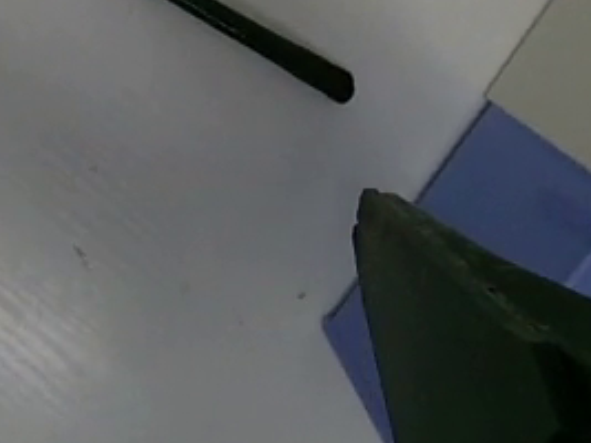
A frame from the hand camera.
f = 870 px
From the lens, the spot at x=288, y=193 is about 29 centimetres away.
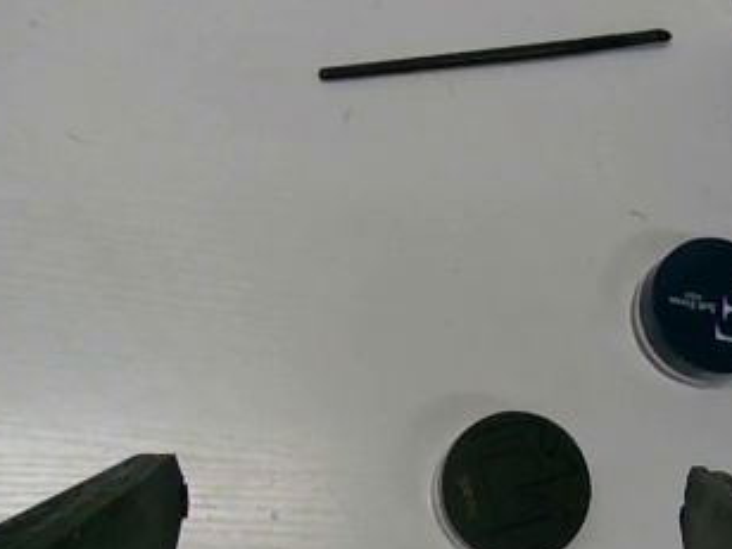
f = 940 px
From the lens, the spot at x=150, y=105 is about 43 centimetres away.
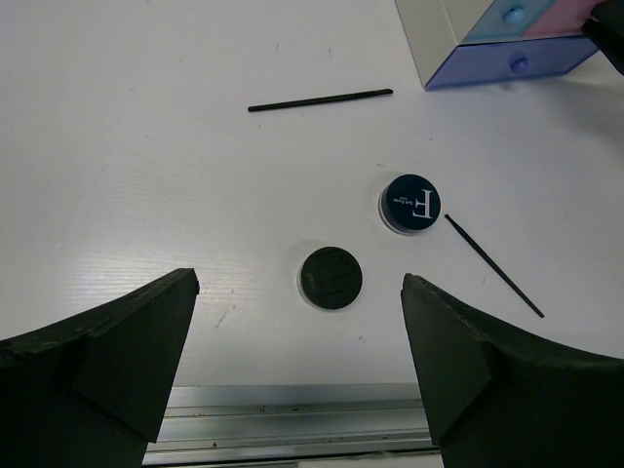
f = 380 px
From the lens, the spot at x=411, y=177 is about 42 centimetres away.
